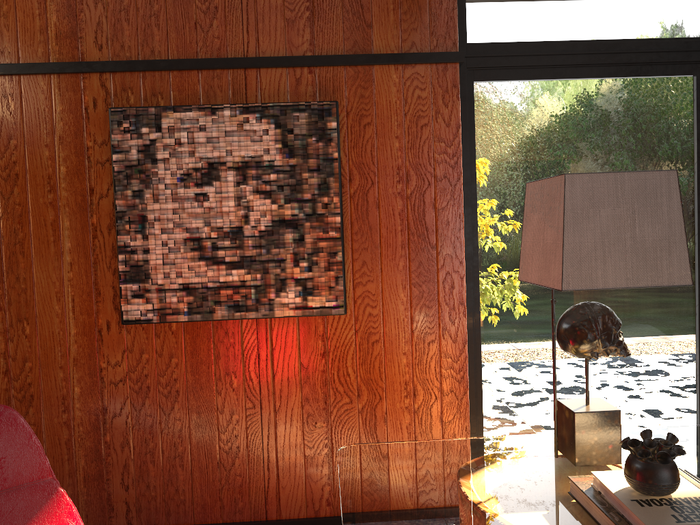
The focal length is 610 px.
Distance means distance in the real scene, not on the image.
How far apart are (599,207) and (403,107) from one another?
1.26m

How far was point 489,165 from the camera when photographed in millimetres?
2624

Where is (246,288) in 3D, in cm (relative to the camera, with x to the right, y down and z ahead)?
(-42, 11, 247)

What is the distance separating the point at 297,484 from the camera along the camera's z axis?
8.44 feet

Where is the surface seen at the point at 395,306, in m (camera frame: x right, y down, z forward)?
(0.19, 0.19, 2.55)

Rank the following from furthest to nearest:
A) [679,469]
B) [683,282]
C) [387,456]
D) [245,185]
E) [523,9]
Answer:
[523,9], [245,185], [387,456], [683,282], [679,469]

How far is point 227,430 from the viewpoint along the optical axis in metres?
2.55

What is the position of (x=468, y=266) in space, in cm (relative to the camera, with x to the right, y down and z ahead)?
(51, 2, 262)

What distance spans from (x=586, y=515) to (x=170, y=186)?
6.16ft

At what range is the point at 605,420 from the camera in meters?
1.53

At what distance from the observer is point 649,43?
261 centimetres

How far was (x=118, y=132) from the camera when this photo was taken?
2.40 meters

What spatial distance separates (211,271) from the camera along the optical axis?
245 centimetres

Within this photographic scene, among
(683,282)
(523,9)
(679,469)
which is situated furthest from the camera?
(523,9)

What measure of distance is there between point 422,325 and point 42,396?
161 centimetres

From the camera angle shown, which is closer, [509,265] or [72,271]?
[72,271]

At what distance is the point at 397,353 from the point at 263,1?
1549mm

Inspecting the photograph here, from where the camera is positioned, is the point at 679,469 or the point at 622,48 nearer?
the point at 679,469

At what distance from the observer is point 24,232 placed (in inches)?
97.2

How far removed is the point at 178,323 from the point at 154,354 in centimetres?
16

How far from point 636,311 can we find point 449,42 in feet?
4.69

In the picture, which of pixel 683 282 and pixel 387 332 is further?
pixel 387 332

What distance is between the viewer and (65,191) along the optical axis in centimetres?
247
